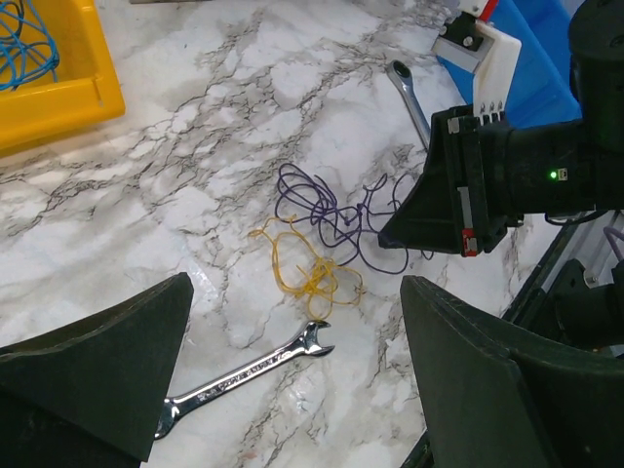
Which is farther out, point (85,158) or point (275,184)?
point (275,184)
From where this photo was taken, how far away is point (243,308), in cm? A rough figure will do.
28 cm
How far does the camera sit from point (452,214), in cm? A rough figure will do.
28 cm
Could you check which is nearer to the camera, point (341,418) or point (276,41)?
point (341,418)
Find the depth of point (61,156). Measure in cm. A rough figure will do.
27 cm
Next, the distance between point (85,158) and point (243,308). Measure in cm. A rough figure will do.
16 cm
